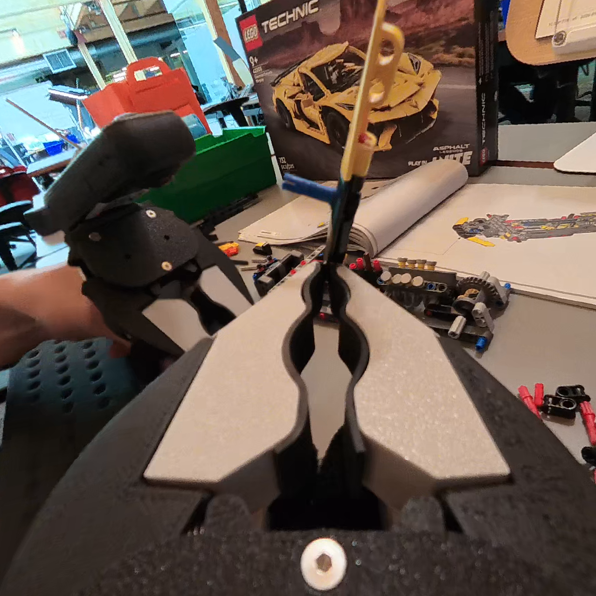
Seen from the camera, which is farther off, the spot at (x=467, y=231) or the spot at (x=446, y=498)? Answer: the spot at (x=467, y=231)
Which is further off, the spot at (x=303, y=102) or the spot at (x=387, y=480)? Answer: the spot at (x=303, y=102)
What distance separates the spot at (x=303, y=102) from the spot at (x=387, y=480) in millimeters? Answer: around 642 mm
Length of the straight line joining the spot at (x=374, y=418) and the spot at (x=396, y=479) in millimeters? Answer: around 12 mm
What depth does the camera see the spot at (x=169, y=207) at in millimeters? Answer: around 656 mm
Checking: how far is the spot at (x=467, y=231) from the spot at (x=446, y=498) in millimeters? Answer: around 350 mm
Quick one: depth of the spot at (x=396, y=479) in millimeters? Answer: around 65 mm
Tell me the distance from the viewpoint to the spot at (x=374, y=418). (Unit: millimeters) Answer: around 73 mm
